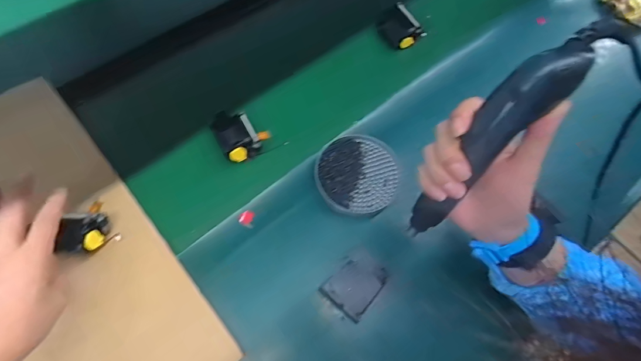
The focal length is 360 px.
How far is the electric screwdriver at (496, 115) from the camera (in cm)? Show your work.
Edges: (411, 212), (602, 22)
Actual size across the view ≈ 23.0 cm
Apparent size = √((602 - 411)² + (212 - 22)²) = 269 px
Distance from the camera = focal length × actual size / apparent size = 360 × 23.0 / 269 = 30.8 cm
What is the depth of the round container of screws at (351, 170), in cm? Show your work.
Edges: (313, 175), (400, 175)
Actual size across the view ≈ 11.6 cm
Apparent size = 400 - 313 = 87 px
Distance from the camera = focal length × actual size / apparent size = 360 × 11.6 / 87 = 48.0 cm
